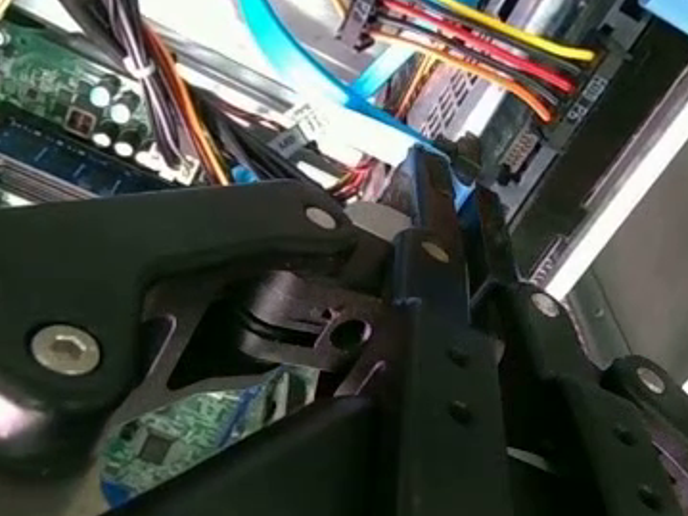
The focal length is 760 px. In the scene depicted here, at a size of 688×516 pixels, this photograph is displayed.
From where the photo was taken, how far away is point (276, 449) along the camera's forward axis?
0.08 m

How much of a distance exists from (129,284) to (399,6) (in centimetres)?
9.7

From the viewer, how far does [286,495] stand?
7.3 centimetres

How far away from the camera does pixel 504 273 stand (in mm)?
131

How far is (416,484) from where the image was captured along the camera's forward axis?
0.07m

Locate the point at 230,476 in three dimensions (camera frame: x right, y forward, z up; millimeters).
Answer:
(-11, 73, -21)

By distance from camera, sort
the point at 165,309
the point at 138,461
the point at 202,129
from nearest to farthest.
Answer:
the point at 165,309 < the point at 202,129 < the point at 138,461

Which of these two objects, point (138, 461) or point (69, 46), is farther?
point (138, 461)

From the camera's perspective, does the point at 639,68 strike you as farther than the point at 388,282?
Yes

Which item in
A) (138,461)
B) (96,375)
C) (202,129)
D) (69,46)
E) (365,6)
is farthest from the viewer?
(138,461)

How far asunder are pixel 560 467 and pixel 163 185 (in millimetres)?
253

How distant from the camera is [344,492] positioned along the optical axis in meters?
0.08

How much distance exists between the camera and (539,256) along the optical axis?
0.598 feet

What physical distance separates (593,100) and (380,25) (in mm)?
47

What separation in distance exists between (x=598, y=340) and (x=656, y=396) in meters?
0.16

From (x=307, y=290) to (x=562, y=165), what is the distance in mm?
87

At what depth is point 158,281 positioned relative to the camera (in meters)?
0.09

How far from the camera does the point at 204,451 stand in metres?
0.41

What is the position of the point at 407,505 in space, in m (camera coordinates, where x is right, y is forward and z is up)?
(0.006, 0.067, -0.022)

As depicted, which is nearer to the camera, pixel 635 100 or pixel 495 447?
pixel 495 447

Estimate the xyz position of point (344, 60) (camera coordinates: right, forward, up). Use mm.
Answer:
(0, 313, 81)

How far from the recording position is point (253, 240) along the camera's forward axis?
0.329 ft

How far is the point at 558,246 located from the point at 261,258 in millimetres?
102
